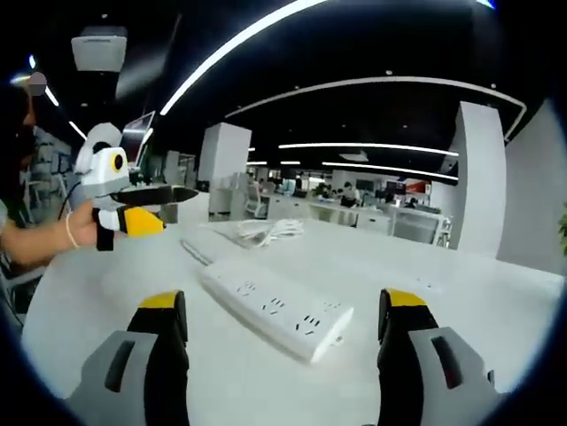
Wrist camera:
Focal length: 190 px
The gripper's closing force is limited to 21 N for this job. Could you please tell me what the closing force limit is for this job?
It is 21 N.

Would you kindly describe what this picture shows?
A wide-angle view of an office shows a white power strip on a white table between two open gripper fingers, with a person's hand near another gripper-like device on the left and desks in the background.

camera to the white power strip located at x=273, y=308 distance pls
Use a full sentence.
In this image, the depth of the white power strip located at x=273, y=308 is roughly 18 cm.

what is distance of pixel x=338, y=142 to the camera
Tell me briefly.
Pixel x=338, y=142 has a depth from the camera of 469 cm.

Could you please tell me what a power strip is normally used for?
It is used to supply electricity to several devices from a single outlet.

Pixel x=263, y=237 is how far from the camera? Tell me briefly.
The depth of pixel x=263, y=237 is 49 cm.

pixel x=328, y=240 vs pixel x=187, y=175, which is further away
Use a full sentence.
Looking at pixel x=328, y=240 and pixel x=187, y=175, the one further back is pixel x=187, y=175.

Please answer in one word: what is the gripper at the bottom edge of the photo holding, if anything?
Nothing

